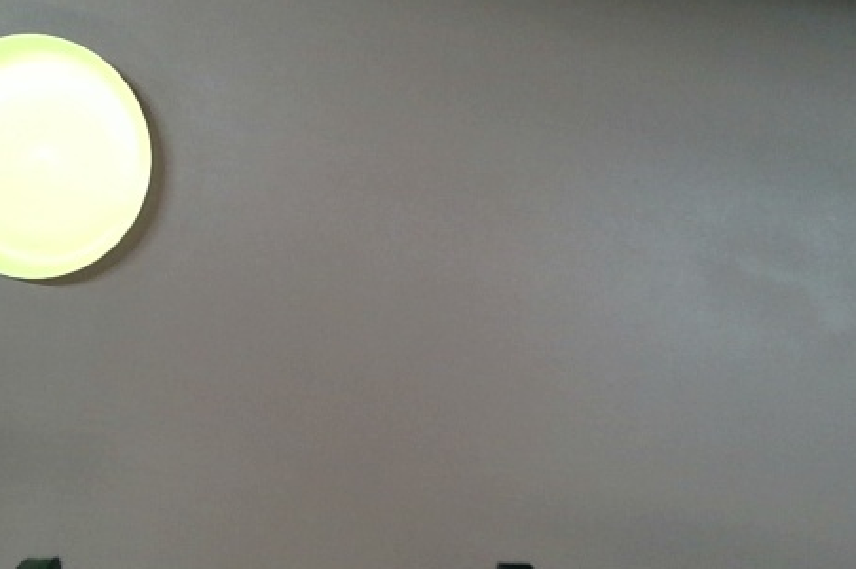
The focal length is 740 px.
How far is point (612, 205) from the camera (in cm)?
56.7
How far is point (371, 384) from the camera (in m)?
0.58
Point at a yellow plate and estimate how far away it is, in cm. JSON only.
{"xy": [31, 145], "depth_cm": 57.0}
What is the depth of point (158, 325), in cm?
57.8
